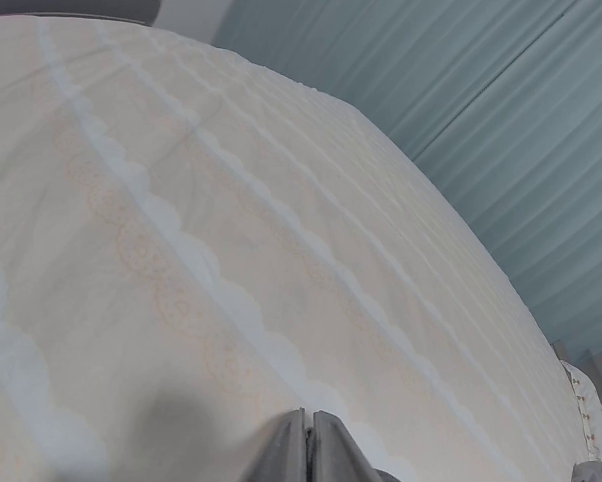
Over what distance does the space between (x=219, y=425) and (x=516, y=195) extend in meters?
1.41

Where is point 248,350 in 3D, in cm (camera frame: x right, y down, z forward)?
(-2.0, 4.1, 9.2)

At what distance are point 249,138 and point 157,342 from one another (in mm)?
185

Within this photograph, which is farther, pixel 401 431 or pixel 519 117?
pixel 519 117

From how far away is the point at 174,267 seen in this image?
0.320ft

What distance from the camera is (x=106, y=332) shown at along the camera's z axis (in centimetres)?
6.7

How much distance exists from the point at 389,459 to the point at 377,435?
0.53 inches

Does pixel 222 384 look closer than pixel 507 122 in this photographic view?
Yes

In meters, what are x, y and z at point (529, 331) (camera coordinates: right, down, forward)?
(0.645, 0.228, 0.543)

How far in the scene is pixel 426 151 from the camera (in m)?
1.16

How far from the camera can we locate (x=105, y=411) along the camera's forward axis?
0.170 feet

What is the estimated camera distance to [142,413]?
0.06 metres

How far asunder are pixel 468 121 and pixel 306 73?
88.3 cm

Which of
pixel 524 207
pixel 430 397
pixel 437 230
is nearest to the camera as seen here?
pixel 430 397

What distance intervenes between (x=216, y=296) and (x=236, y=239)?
3.7 cm

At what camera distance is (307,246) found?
15.9 centimetres

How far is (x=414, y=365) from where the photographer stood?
143mm

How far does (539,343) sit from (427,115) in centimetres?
106.2

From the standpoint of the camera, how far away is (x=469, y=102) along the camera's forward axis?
100.0 cm

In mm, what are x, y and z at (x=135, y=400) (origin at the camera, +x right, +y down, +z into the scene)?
(-50, 45, 59)

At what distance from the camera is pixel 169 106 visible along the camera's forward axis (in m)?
0.18

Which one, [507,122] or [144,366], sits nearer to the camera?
[144,366]

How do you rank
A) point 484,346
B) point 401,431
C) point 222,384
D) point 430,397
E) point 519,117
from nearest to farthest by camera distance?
point 222,384, point 401,431, point 430,397, point 484,346, point 519,117
